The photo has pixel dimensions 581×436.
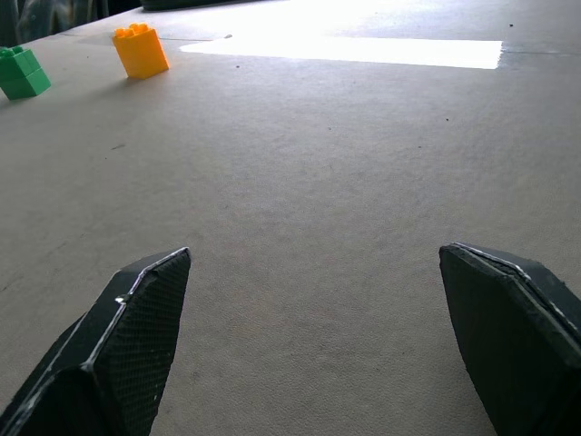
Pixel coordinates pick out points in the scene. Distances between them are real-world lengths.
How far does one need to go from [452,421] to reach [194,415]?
68 millimetres

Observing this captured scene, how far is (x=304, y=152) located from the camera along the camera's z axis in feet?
0.639

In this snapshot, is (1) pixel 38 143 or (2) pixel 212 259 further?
(1) pixel 38 143

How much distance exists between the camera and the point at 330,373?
10.2cm

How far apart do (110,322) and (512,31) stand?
1.166 feet

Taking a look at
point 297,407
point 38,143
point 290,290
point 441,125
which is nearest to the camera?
point 297,407

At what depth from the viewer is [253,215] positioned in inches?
6.39

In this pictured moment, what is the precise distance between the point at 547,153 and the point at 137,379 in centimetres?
18.1

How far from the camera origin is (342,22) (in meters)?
0.386

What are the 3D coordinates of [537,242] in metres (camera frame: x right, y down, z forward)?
(0.090, 0.009, 0.124)

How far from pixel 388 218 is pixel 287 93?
15.2cm

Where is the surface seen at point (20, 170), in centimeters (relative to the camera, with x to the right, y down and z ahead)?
(-17.4, -3.1, 23.9)

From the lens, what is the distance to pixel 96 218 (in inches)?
7.18

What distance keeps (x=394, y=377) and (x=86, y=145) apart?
0.804 ft

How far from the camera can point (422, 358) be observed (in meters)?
0.101

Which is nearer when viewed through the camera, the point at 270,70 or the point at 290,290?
the point at 290,290

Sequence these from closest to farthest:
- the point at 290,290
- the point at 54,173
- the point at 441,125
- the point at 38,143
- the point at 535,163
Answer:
the point at 290,290, the point at 535,163, the point at 441,125, the point at 54,173, the point at 38,143

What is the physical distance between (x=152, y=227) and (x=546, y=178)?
0.172 meters

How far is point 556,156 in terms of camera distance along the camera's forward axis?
0.511 ft

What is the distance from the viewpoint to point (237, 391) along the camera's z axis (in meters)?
0.103

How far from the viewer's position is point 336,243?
0.140 metres

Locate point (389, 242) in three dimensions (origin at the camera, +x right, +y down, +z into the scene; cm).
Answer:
(4.1, 1.0, 13.7)

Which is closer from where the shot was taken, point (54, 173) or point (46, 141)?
point (54, 173)
